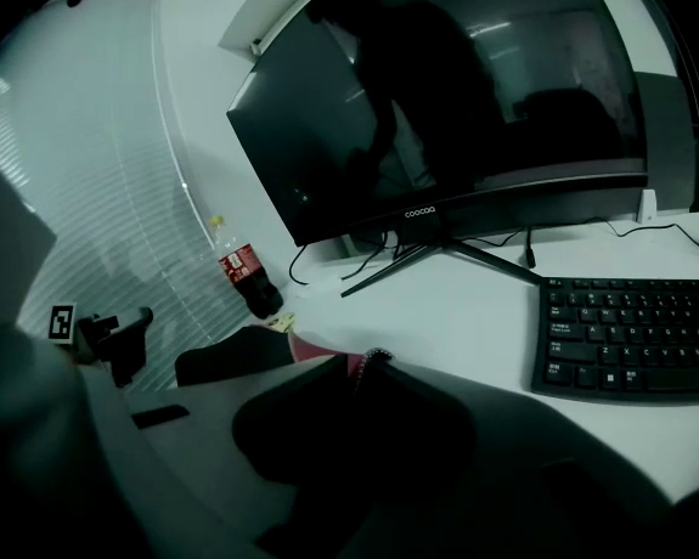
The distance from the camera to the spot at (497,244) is 24.3 cm.
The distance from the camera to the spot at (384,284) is 30.9 cm.
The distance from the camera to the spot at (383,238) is 40.2 cm.
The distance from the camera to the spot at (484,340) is 14.2 cm.
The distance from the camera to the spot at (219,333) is 44.9 cm.
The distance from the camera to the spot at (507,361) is 11.4 cm.
